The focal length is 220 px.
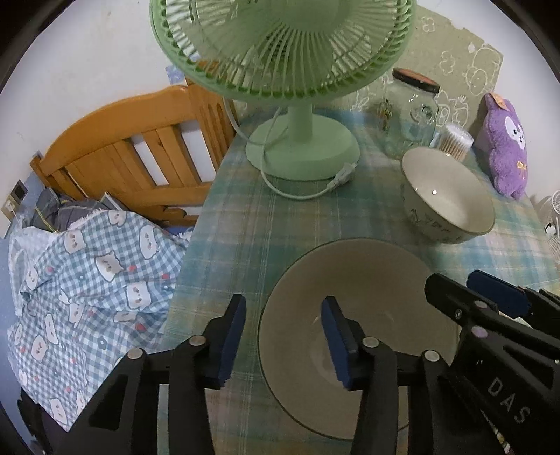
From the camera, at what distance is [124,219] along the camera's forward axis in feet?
1.730

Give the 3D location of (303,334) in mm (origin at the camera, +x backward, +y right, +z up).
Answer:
(-131, 14, -59)

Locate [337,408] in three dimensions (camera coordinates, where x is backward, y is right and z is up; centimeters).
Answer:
(-9.7, 3.3, -9.7)

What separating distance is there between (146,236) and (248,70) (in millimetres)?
550

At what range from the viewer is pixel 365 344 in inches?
2.82

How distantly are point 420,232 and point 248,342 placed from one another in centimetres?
22.1

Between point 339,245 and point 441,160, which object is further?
point 441,160

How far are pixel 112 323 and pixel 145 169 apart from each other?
0.422 m

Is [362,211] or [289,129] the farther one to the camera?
[289,129]

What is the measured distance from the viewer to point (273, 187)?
252 millimetres

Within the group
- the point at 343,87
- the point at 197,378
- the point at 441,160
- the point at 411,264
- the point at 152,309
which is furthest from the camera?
the point at 152,309

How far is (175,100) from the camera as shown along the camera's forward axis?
31.1 cm

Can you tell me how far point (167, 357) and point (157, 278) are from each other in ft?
1.582

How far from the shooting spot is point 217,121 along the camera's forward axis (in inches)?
14.00

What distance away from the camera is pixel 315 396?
0.103 m

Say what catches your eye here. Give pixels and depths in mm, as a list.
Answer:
- plate (390,292): 137 mm
- fan (291,60): 112 mm
- counter (245,224): 234 mm

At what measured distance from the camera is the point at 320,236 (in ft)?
0.724

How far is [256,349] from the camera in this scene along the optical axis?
166 millimetres
